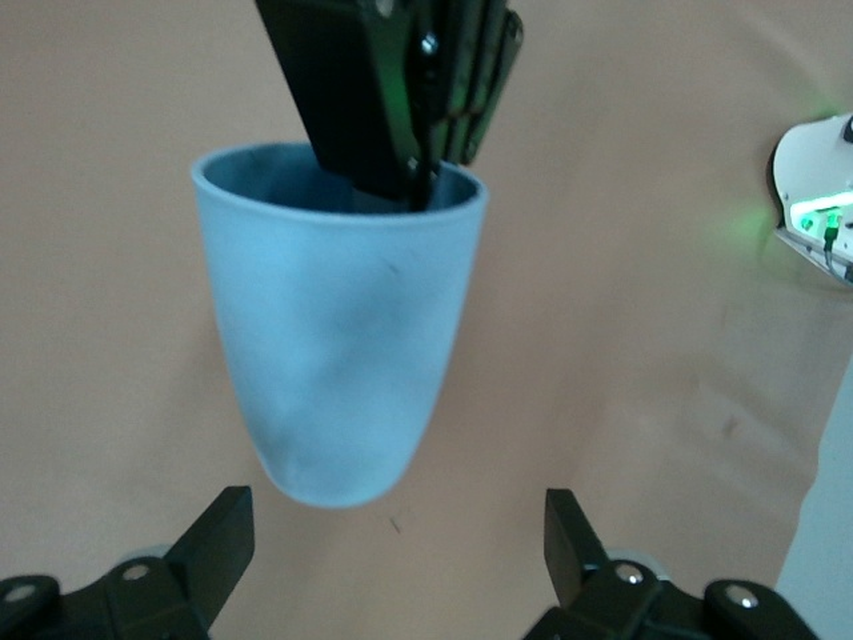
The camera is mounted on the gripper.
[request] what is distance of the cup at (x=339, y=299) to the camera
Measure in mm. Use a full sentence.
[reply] Looking through the camera, the cup at (x=339, y=299) is about 127mm away.
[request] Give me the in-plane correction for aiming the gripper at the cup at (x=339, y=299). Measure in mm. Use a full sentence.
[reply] To center the cup at (x=339, y=299) on the tool axis, the gripper moves 12mm left and 72mm up.
